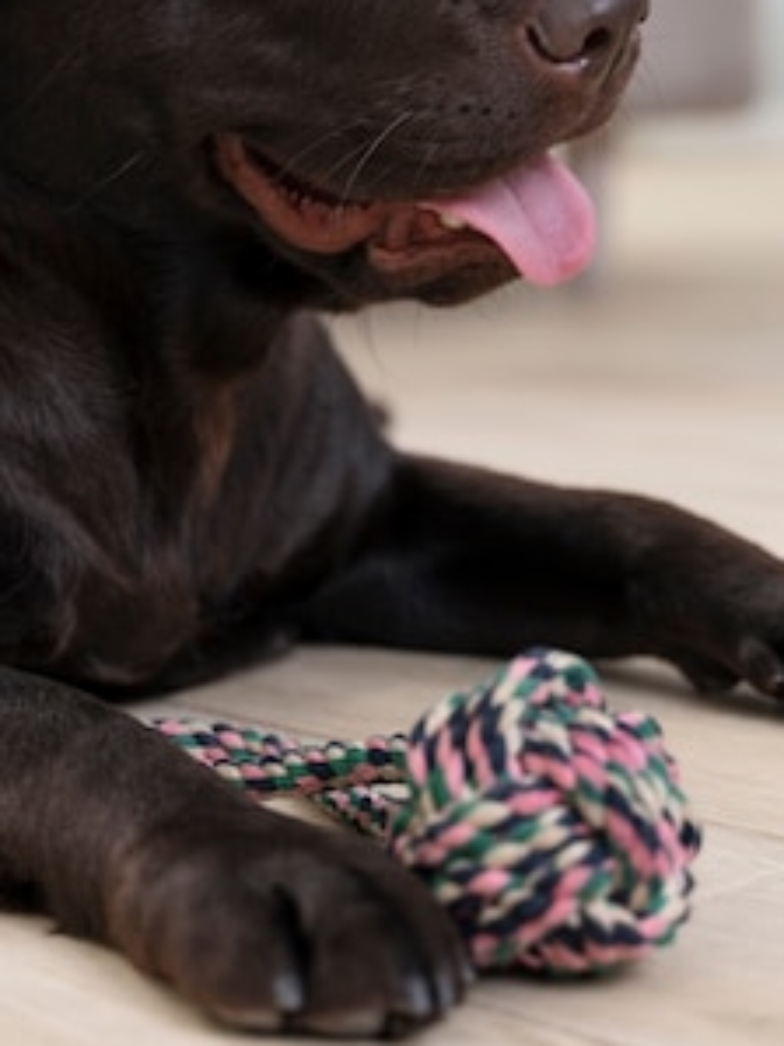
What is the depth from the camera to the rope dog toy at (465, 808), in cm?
108.7
